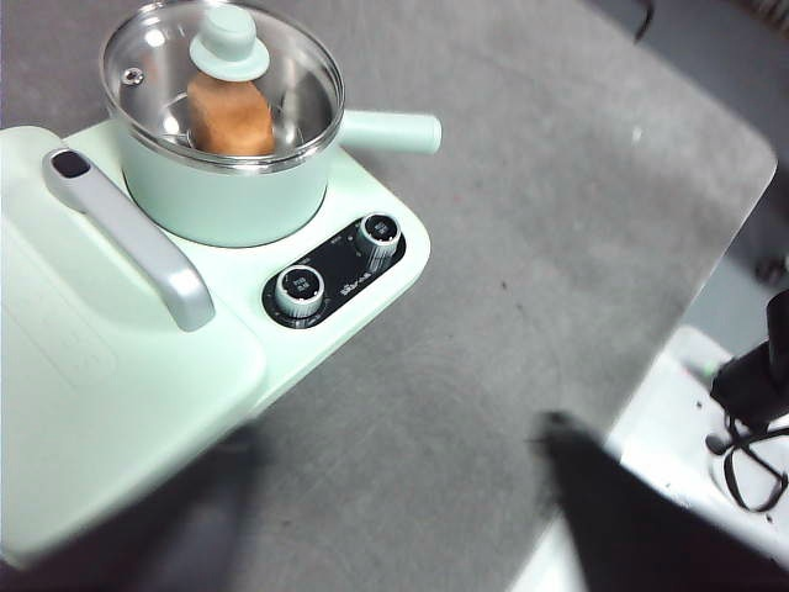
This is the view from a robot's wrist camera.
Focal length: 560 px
what in-plane offset gets the end effector aligned with the lid at x=149, y=68 in the wrist cam view
Answer in cm. Answer in JSON. Positive means right and up. Answer: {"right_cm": -17.0, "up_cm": 8.2}
How far does the arm still need to advance before the fingertips are even with the lid at x=149, y=68 (cm)? Answer in JSON. Answer: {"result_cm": 29.7}
